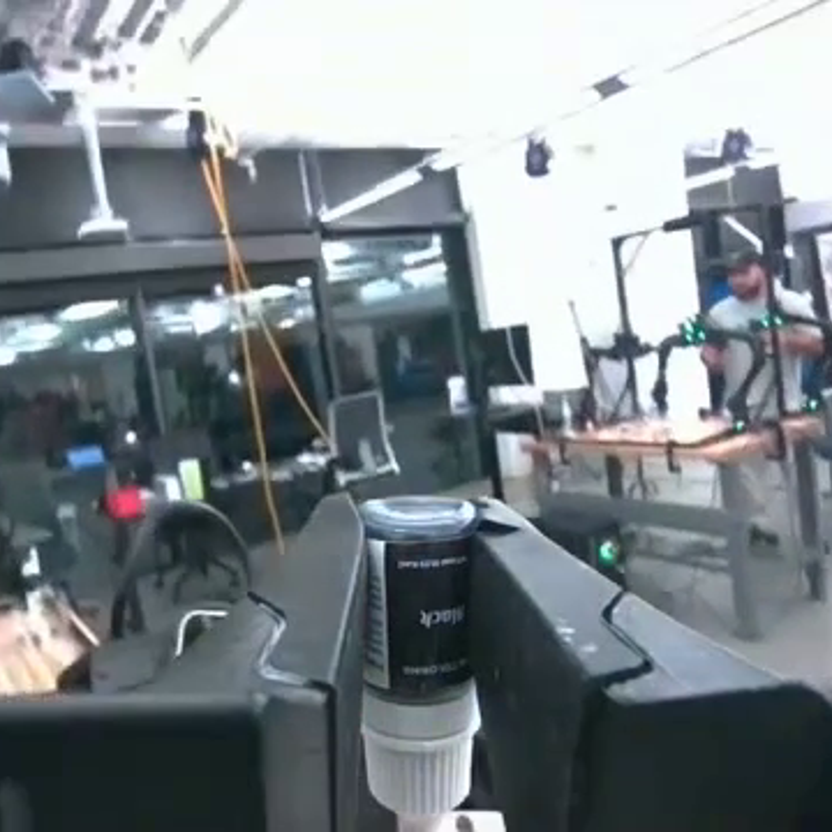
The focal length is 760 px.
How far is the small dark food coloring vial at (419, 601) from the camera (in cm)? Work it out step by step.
Physical size ≈ 2.6 cm
Edges: (419, 498), (419, 699)
Size in pixels = 699 − 498 = 201 px
Depth = focal length × physical size ÷ size in pixels = 760 × 2.6 ÷ 201 = 9.8 cm
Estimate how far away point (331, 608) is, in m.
0.073
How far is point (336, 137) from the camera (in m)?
4.477
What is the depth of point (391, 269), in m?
5.462
